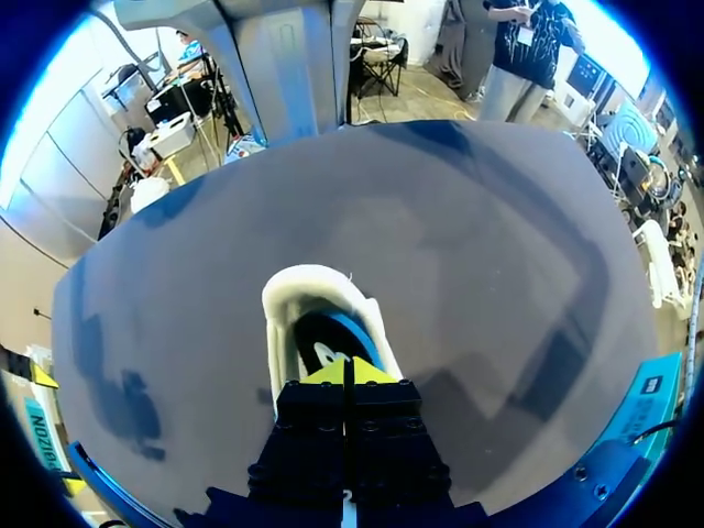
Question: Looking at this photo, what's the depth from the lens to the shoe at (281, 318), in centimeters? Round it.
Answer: 12 centimeters

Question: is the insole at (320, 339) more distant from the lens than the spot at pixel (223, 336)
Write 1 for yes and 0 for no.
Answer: 0

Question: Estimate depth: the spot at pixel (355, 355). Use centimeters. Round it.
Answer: 11 centimeters

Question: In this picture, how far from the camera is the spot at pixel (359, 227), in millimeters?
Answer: 252 millimeters

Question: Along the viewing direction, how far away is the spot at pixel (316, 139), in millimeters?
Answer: 308 millimeters

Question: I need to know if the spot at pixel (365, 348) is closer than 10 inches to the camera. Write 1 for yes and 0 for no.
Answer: 1

